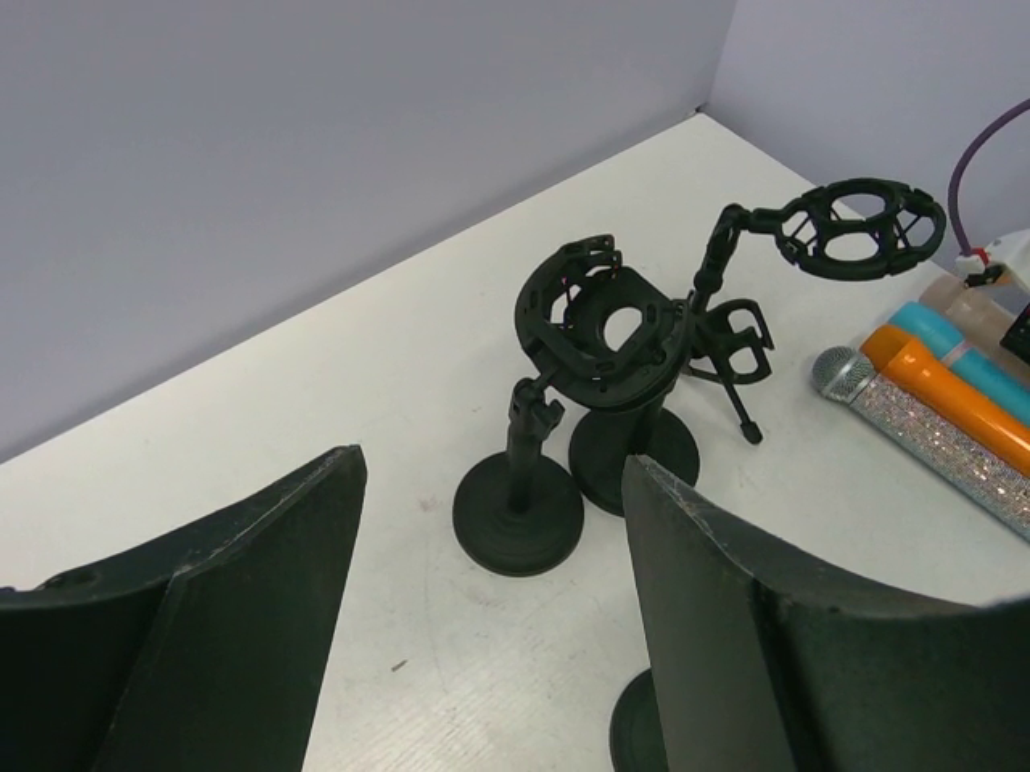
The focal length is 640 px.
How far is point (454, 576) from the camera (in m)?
0.508
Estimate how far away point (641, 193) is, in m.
0.768
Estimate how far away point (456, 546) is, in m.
0.523
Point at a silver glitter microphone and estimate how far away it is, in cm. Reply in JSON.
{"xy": [845, 378], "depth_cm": 59.7}
